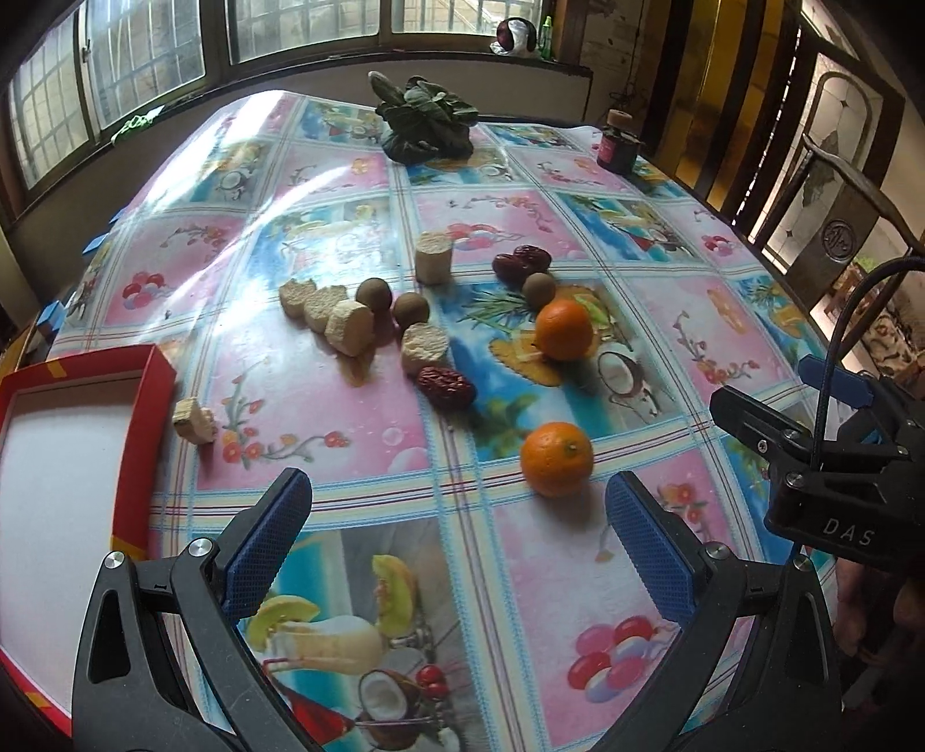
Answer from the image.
Does the shallow box at column 151, row 405 appear somewhere other than right of the photo's centre? Format: JSON -> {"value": "yes"}
A crop window starts centred on the image; to move it farther from the shallow box at column 151, row 405, should it slide left or right? Format: JSON -> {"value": "right"}
